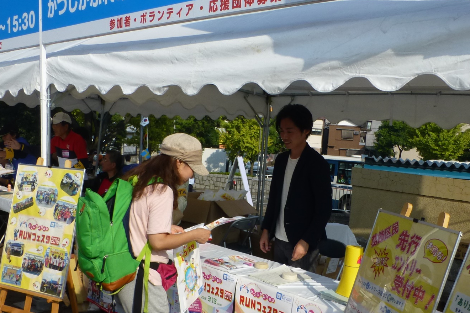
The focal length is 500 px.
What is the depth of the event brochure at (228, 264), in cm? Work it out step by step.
Edge pixels: (203, 262), (253, 262)
Actual size ~ 32.8 cm
Size in pixels = 253 - 203 = 50 px
Depth = focal length * actual size / size in pixels = 500 * 32.8 / 50 = 328.0 cm
